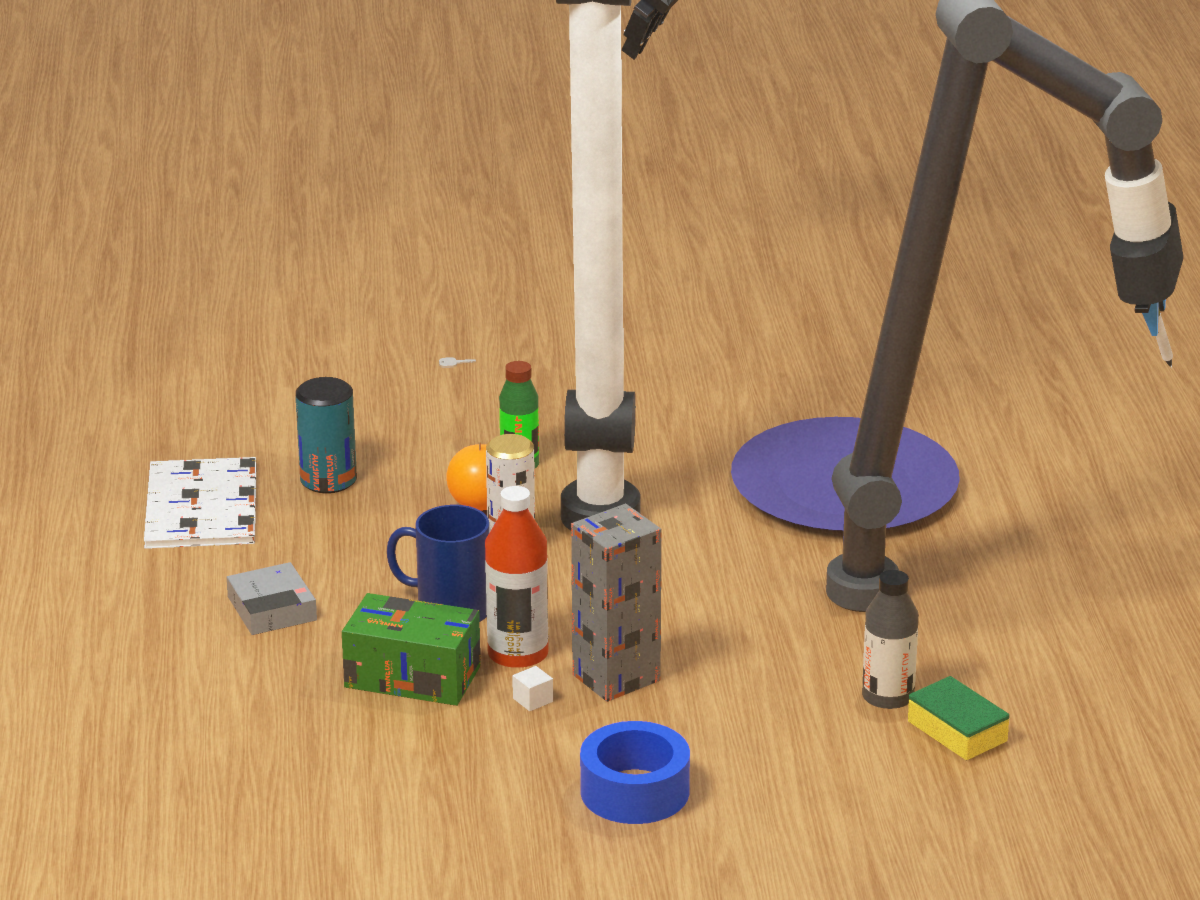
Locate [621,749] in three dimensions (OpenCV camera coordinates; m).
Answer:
(0.022, 0.300, 3.214)

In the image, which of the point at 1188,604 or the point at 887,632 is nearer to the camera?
the point at 887,632

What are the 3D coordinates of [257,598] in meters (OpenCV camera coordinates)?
(-0.369, 0.160, 3.460)

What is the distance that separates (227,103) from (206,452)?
1.036 m

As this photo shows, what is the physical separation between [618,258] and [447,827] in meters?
0.674

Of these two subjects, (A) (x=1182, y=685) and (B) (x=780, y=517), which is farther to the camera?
(B) (x=780, y=517)

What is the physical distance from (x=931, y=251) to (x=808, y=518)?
450 mm

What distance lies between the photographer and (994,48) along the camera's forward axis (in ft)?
10.459

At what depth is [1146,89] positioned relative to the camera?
4729mm

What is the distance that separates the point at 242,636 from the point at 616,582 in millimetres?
442

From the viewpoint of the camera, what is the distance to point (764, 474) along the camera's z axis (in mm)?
3727

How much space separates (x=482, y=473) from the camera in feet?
11.914

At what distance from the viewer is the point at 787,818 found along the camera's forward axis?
3157mm

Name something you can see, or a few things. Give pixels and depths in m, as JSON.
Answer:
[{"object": "sponge", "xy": [958, 717], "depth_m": 3.248}, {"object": "block", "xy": [532, 688], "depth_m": 3.308}]

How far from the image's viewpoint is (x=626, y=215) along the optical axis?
14.298 ft

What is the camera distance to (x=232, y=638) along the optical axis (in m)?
3.442

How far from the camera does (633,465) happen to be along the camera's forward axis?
3765mm
